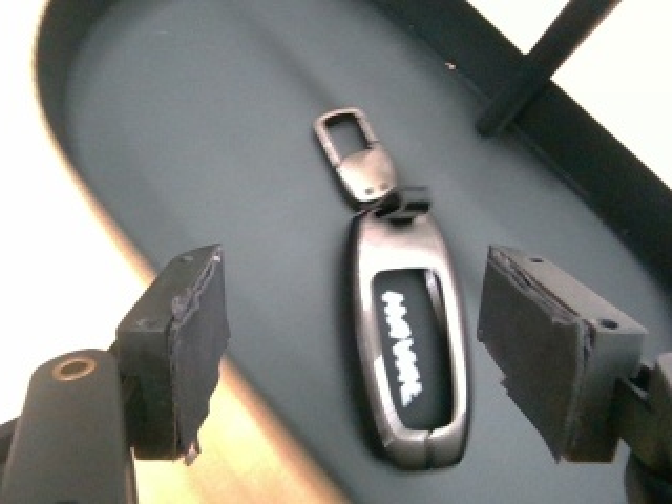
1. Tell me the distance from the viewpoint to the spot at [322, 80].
Roughly 7.6 in.
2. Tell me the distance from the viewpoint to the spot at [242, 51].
Roughly 7.6 in.
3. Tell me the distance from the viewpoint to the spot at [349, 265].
Roughly 6.5 in.
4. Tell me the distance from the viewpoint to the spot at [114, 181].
Roughly 6.7 in.
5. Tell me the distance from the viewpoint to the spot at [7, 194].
Roughly 6.4 in.
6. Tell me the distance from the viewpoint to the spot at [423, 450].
Roughly 5.8 in.
